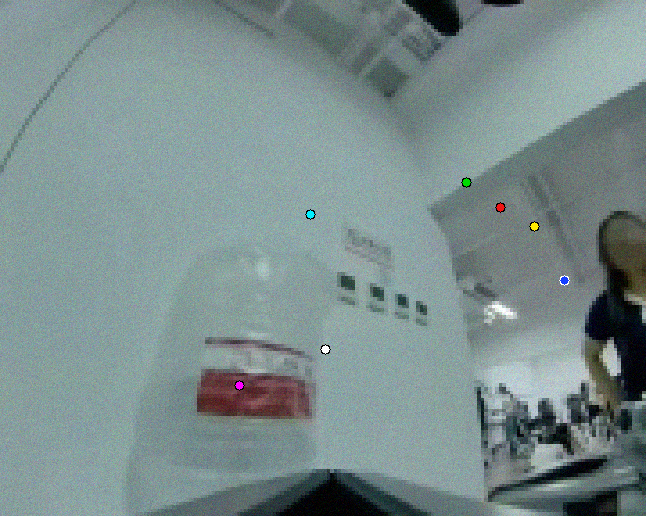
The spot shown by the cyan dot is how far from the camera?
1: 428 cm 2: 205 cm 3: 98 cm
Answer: 3: 98 cm
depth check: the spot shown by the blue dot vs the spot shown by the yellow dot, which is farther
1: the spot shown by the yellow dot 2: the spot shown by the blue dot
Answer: 2: the spot shown by the blue dot
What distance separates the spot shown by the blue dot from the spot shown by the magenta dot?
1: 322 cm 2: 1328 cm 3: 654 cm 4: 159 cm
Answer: 3: 654 cm
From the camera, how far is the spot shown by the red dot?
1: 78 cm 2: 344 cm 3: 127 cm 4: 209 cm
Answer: 2: 344 cm
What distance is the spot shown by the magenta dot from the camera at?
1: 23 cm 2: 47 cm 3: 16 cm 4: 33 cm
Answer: 4: 33 cm
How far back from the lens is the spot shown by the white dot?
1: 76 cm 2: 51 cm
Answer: 1: 76 cm
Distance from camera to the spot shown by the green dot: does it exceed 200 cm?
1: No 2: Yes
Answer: 1: No
